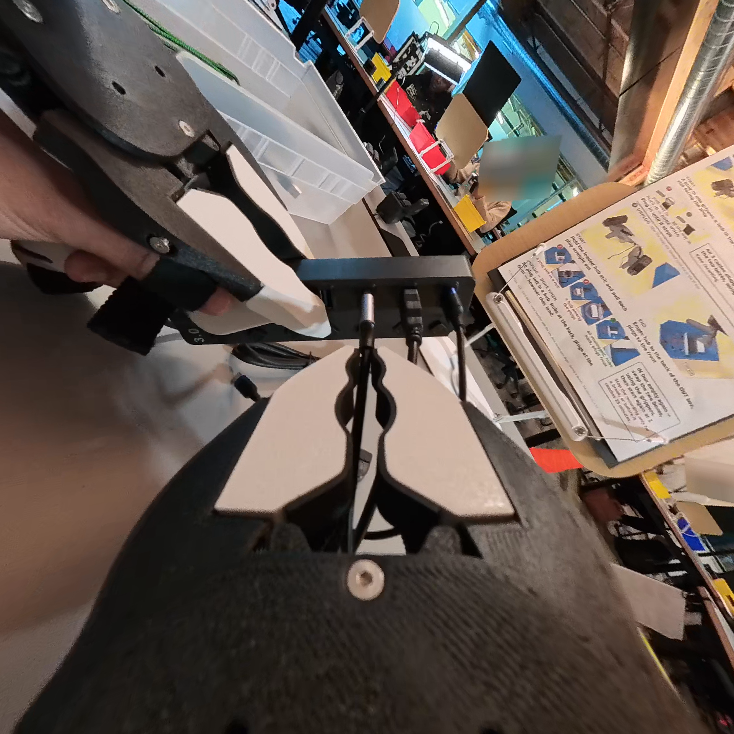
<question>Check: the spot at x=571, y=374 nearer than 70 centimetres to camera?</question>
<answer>Yes</answer>
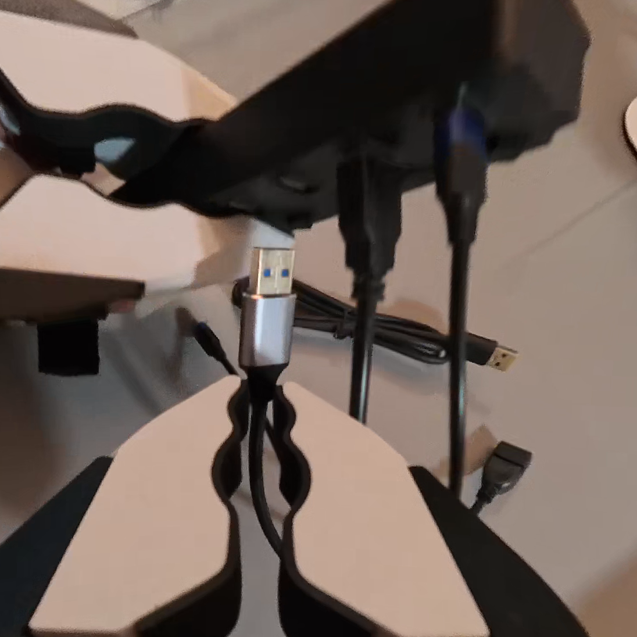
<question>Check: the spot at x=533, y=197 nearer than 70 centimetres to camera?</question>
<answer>Yes</answer>
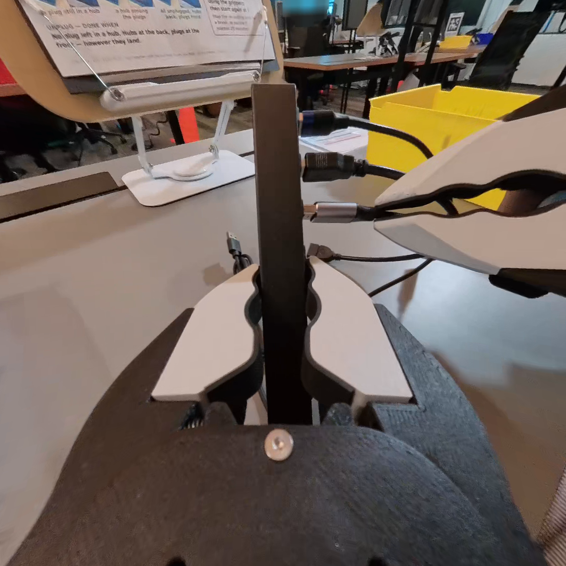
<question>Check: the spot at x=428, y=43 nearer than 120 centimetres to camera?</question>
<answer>No</answer>
